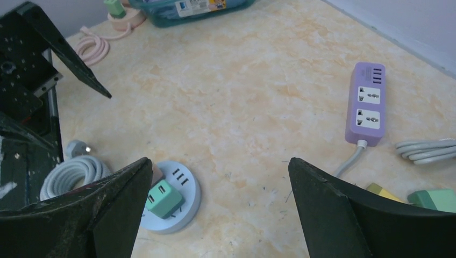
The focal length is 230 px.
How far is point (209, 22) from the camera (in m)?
0.625
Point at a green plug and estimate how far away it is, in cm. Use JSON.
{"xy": [165, 200], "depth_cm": 30.5}
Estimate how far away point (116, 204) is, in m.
0.099
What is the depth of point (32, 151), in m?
0.475
